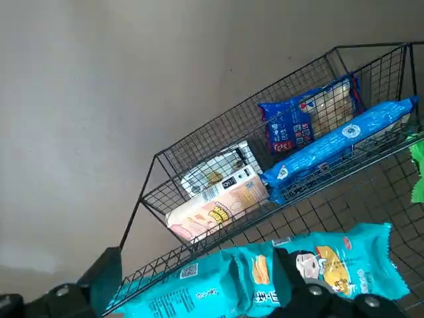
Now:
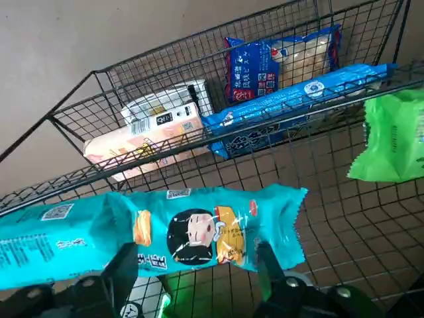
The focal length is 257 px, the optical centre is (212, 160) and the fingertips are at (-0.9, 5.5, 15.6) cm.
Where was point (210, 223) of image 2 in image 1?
[314, 260]
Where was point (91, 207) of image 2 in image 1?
[213, 262]
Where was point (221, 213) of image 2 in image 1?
[321, 252]
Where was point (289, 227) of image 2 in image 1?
[384, 258]
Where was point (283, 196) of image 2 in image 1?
[370, 232]
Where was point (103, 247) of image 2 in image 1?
[229, 294]
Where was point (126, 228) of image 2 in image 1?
[245, 274]
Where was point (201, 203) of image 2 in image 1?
[303, 246]
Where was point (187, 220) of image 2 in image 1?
[294, 260]
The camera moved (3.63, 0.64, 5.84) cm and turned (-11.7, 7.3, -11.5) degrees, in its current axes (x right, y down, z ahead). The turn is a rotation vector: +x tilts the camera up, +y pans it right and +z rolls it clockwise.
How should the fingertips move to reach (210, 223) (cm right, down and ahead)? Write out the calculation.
Match in image 1: (314, 260)
Lens distortion: small
Corrected for the turn = (314, 260) rotated by (11.7, -7.3, 11.5) degrees = (258, 214)
Disparity in x = 258 − 210 = 48 px
Pixels from centre = 258 − 212 = 46 px
Depth = (focal length × move right − pixels from centre × move ahead) ÷ disparity = (257 × 3.63 − 46 × 5.84) ÷ 48 = (932.91 − 268.64) ÷ 48 = 664.27 ÷ 48 = 13.8 cm
Right of the camera = (x − centre x) × depth ÷ focal length = (210 − 212) × 13.8 ÷ 257 = -0.1 cm
Down from the camera = (y − centre y) × depth ÷ focal length = (223 − 160) × 13.8 ÷ 257 = 3.4 cm
From the fingertips = (right, down, depth) − fingertips = (-0.1, 3.4, 13.8) − (-0.9, 5.5, 15.6) = (0.8, -2.1, -1.8) cm
If I closed now, would that point be between the fingertips? no
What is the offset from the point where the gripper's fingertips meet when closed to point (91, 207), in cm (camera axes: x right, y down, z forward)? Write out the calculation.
Match in image 1: (213, 262)
Lens distortion: small
Corrected for the turn = (213, 262) rotated by (11.7, -7.3, 11.5) degrees = (167, 201)
Disparity in x = 167 − 91 = 76 px
Pixels from centre = 167 − 212 = -45 px
Depth = (focal length × move right − pixels from centre × move ahead) ÷ disparity = (257 × 3.63 − (-45) × 5.84) ÷ 76 = (932.91 − (-262.8)) ÷ 76 = 1195.71 ÷ 76 = 15.7 cm
Right of the camera = (x − centre x) × depth ÷ focal length = (91 − 212) × 15.7 ÷ 257 = -7.4 cm
Down from the camera = (y − centre y) × depth ÷ focal length = (207 − 160) × 15.7 ÷ 257 = 2.9 cm
From the fingertips = (right, down, depth) − fingertips = (-7.4, 2.9, 15.7) − (-0.9, 5.5, 15.6) = (-6.5, -2.6, 0.1) cm
If I closed now, would that point be between the fingertips? no
